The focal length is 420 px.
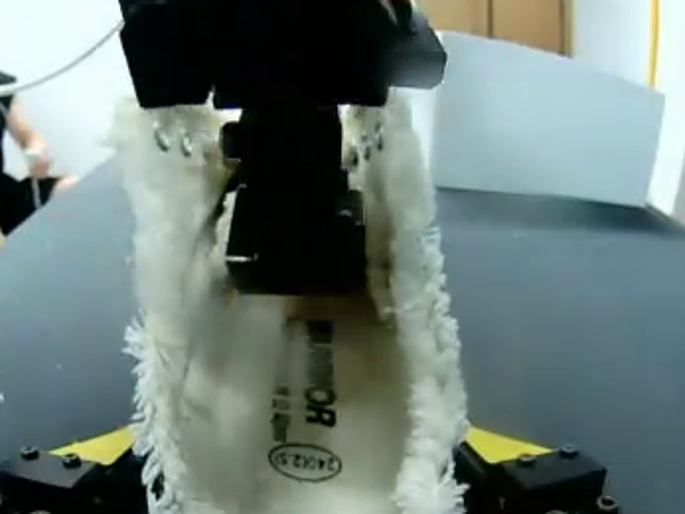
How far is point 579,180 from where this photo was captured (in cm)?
38.3

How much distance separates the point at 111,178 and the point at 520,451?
17.07 inches

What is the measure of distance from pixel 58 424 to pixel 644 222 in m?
0.495

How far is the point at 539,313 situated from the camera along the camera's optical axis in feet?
0.653

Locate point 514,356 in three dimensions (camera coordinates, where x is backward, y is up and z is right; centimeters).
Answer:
(-16.8, -4.2, 7.5)

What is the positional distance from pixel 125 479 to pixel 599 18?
1.847 m

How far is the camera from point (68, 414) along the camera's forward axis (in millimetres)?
120

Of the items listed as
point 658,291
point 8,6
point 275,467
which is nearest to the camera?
point 275,467

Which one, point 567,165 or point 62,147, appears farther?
point 62,147

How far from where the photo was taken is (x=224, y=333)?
114 millimetres

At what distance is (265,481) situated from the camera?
9.0 cm

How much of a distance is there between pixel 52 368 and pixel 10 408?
0.089ft

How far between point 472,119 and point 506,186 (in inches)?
2.97

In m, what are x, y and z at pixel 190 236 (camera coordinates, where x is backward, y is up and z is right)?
(-0.100, 0.005, -0.038)

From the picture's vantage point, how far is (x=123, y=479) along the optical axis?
74 mm

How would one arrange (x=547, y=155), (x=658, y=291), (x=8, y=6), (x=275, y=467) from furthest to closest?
(x=8, y=6)
(x=547, y=155)
(x=658, y=291)
(x=275, y=467)

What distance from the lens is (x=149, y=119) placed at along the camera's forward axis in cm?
9.6

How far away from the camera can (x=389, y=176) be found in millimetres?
108

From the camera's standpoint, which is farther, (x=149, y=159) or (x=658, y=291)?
(x=658, y=291)

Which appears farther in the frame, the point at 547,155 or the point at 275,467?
the point at 547,155

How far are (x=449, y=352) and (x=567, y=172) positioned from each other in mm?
367

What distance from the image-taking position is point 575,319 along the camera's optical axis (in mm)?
195

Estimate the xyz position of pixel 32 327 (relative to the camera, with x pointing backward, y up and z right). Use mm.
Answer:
(-162, -33, -151)
